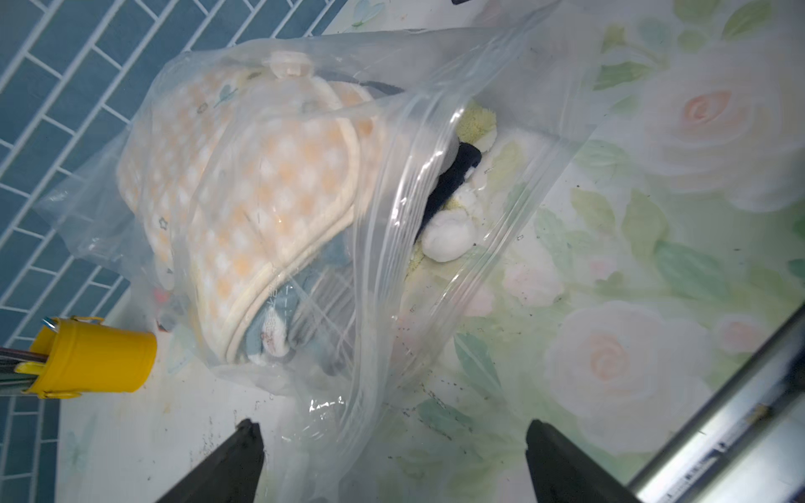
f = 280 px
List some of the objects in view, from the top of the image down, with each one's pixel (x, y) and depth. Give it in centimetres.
1. orange checkered cloth: [235, 176], 22.7 cm
2. yellow bucket: [84, 356], 39.2 cm

